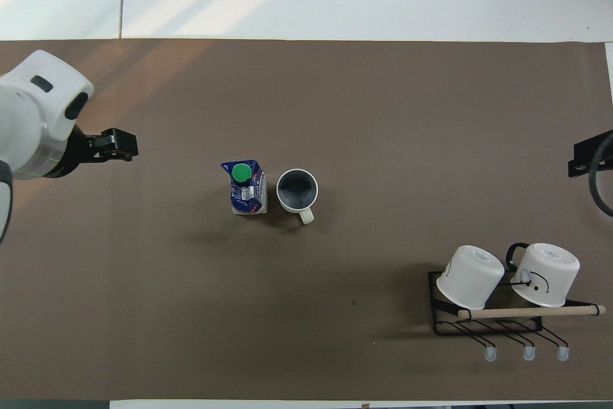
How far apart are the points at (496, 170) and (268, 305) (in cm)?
58.3
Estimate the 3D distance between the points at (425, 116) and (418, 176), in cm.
14.0
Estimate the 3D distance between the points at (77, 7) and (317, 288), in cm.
85.9
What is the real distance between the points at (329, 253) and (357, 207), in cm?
11.8
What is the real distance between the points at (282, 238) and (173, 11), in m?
0.590
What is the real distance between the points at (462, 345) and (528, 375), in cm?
15.0
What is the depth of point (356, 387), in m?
0.813
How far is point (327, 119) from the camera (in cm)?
87.8
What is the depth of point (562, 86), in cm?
88.2
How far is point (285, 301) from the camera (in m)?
0.838
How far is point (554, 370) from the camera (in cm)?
81.4
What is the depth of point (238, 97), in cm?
88.3
